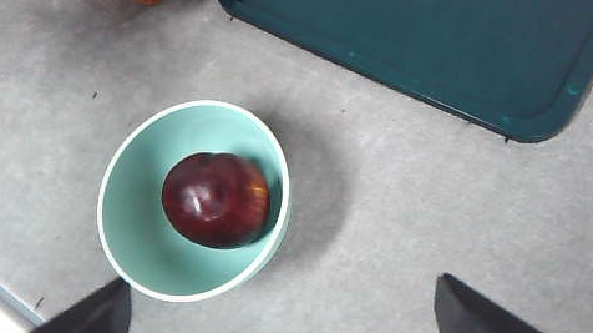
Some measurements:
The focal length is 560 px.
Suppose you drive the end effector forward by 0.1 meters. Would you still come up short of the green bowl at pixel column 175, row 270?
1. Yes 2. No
1. Yes
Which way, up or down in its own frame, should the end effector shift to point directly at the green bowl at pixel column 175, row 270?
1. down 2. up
1. down
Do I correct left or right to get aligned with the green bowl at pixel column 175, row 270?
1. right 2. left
2. left
